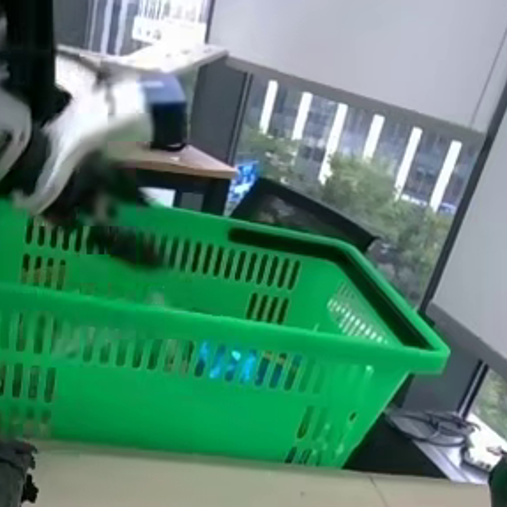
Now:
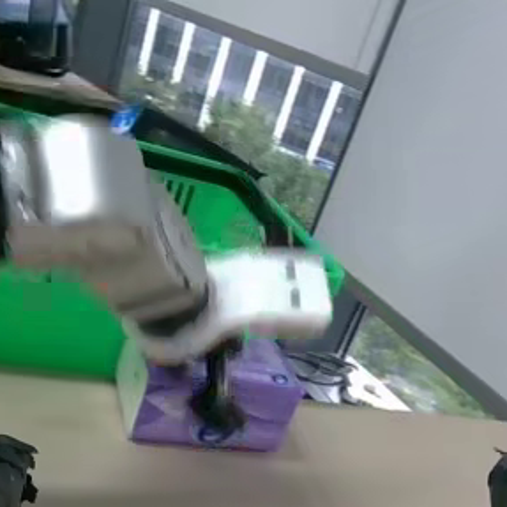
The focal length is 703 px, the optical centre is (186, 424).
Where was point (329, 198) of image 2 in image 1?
[448, 254]
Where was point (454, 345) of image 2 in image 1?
out of view
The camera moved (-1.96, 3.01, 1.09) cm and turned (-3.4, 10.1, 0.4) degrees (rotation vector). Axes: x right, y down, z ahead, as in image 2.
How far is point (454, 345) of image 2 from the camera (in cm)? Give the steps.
In image 1: out of view, so can't triangulate
Depth by eye: about 93.4 cm
